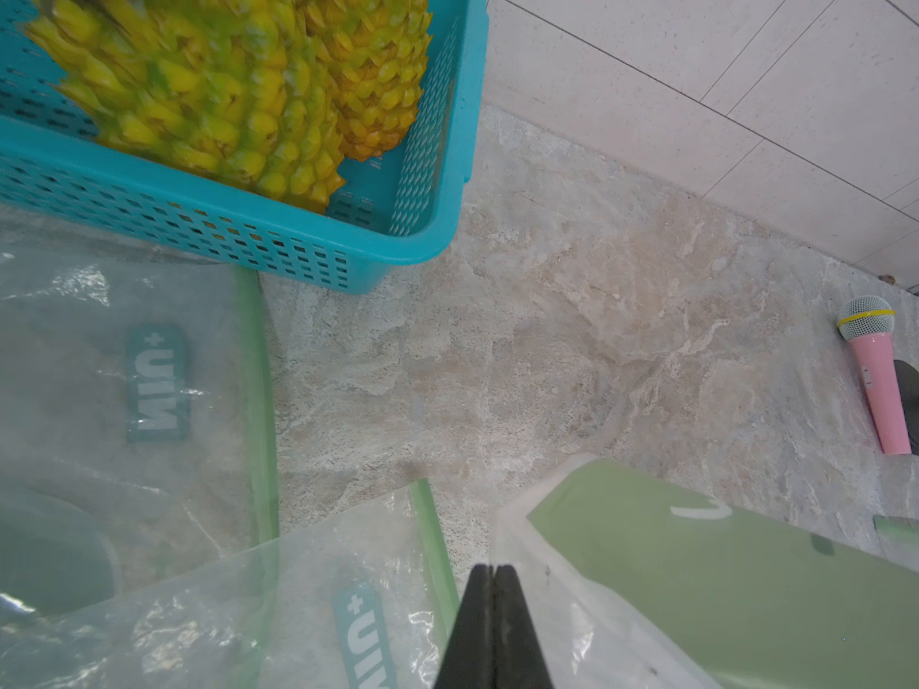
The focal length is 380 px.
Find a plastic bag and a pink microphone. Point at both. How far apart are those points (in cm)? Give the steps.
Plastic bag: at (117, 417), depth ≈ 19.8 cm
Pink microphone: at (867, 321), depth ≈ 45.4 cm
Offset in the image plane ≈ 63.8 cm
Depth offset = 45.4 - 19.8 = 25.6 cm
Distance = √(offset in the image plane² + depth offset²) = √(63.8² + 25.6²) = 68.7 cm
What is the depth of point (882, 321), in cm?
44.7
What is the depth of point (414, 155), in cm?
26.8
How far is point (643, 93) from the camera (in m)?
0.396
